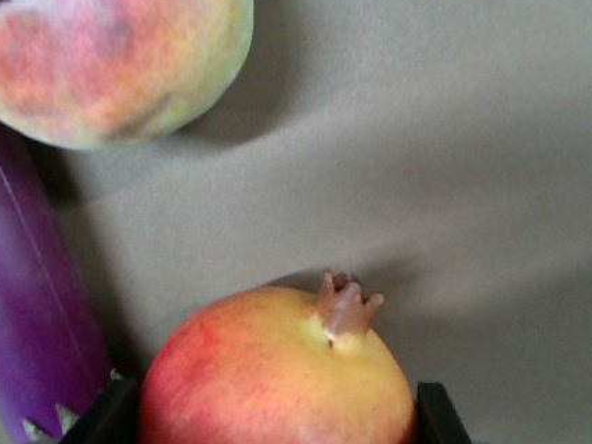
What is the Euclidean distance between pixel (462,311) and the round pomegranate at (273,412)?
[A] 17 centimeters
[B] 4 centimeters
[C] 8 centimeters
C
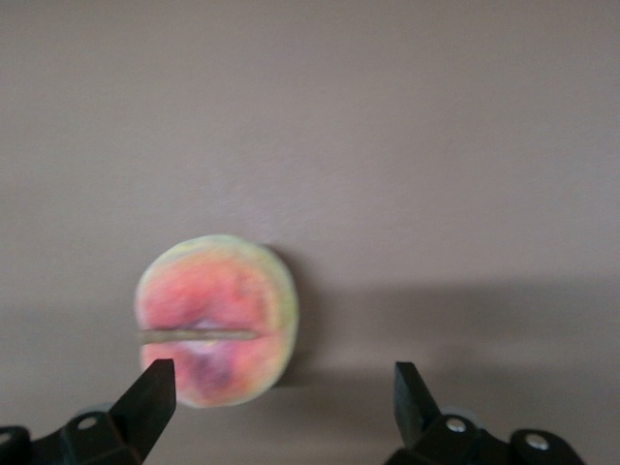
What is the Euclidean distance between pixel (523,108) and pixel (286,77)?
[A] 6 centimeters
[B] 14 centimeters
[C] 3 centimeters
B
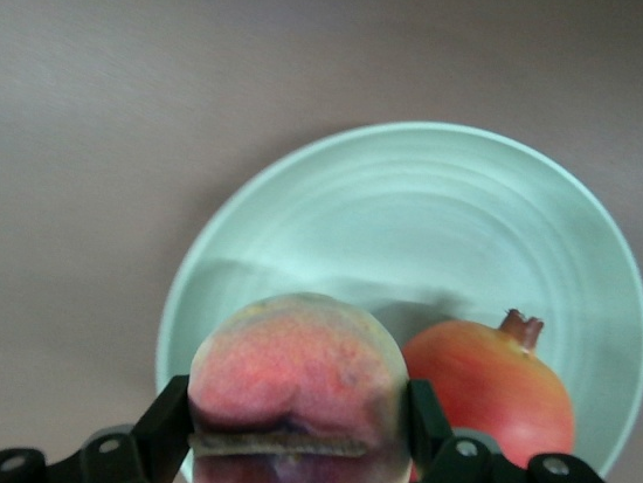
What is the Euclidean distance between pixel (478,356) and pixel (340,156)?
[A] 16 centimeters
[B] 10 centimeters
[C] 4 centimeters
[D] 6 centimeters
B
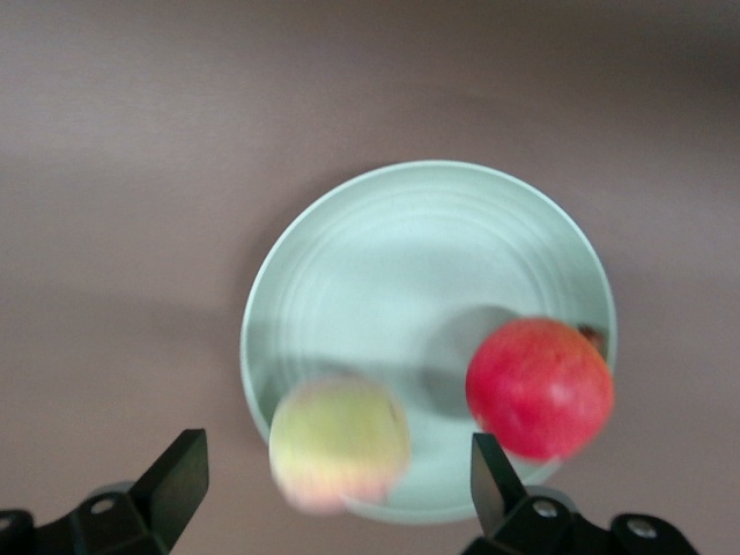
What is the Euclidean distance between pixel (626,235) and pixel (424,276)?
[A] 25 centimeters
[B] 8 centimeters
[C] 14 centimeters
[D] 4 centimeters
C
